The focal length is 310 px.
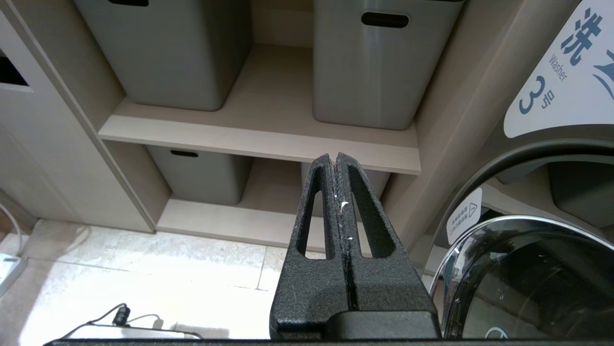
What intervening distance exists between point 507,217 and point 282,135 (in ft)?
1.56

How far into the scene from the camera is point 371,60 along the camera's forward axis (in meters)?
0.59

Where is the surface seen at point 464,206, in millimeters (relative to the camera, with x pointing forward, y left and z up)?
(455, -230, -47)

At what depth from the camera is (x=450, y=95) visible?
544 millimetres

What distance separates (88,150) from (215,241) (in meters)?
0.45

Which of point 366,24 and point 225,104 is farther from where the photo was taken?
point 225,104

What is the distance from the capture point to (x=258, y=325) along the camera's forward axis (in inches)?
33.54

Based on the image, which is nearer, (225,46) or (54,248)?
(225,46)

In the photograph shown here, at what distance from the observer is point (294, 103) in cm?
78.7

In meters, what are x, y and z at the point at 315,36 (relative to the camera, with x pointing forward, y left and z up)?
(0.579, -0.014, 0.256)

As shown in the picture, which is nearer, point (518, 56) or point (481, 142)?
point (518, 56)

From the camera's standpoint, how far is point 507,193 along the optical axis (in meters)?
0.38

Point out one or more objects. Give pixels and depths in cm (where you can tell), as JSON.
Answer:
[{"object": "washer", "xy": [552, 240]}, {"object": "shelf", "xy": [259, 129], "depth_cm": 72.0}]

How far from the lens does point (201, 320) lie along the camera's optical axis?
856mm

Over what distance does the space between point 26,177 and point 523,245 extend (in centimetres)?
111.3

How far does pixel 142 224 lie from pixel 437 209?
2.775 ft

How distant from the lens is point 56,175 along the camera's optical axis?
806 millimetres

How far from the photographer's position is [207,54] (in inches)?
24.89
